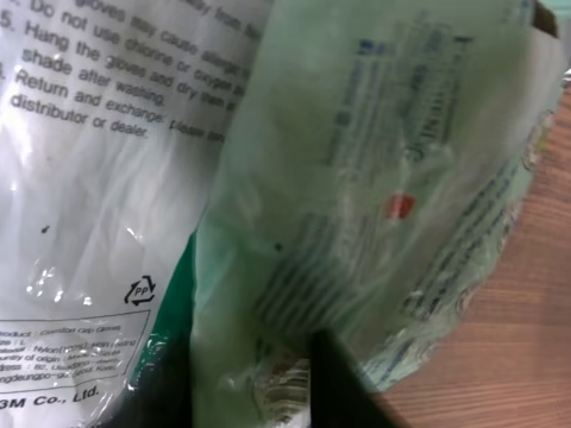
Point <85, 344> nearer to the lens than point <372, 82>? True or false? false
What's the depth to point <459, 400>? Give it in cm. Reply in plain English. Depth: 22.6 cm.
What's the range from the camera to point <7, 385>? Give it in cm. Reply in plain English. Close to 8.0 cm.
